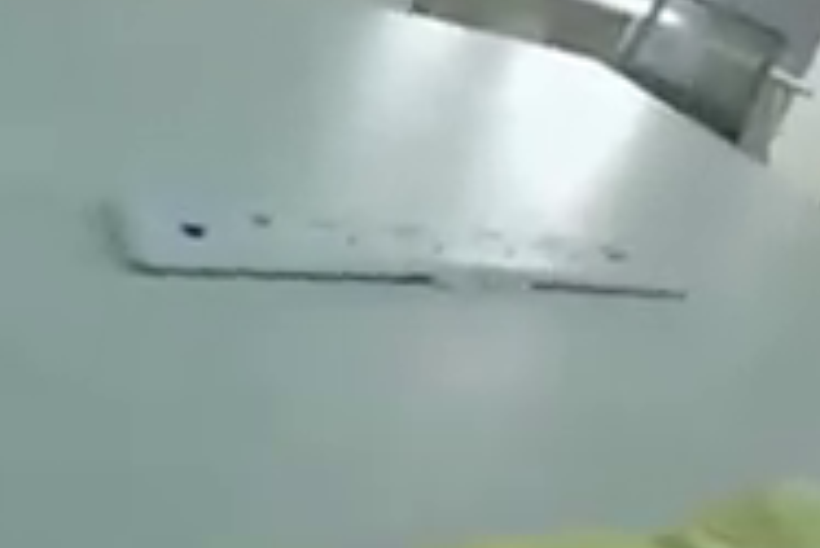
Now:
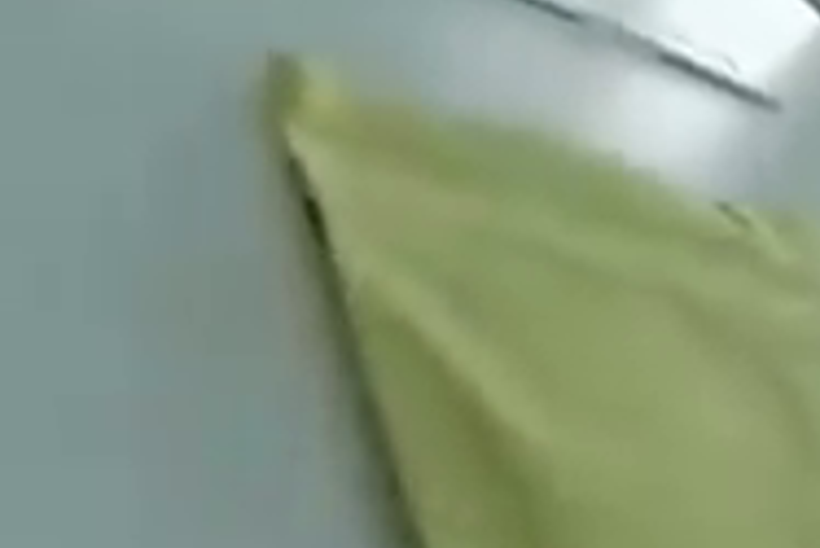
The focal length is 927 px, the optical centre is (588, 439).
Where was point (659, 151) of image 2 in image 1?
[564, 466]
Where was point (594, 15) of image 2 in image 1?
[443, 262]
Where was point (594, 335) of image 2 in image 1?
out of view
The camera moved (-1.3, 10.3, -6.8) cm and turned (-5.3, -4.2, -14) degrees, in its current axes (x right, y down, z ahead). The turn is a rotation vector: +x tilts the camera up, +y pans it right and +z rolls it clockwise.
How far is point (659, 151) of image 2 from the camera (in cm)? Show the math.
Same point in image 1: (564, 466)
Lens distortion: too large to triangulate
Depth by eye ~ 36.6 cm
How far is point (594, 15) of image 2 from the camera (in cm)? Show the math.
Same point in image 1: (443, 262)
Lens distortion: too large to triangulate
Depth by eye ~ 45.4 cm
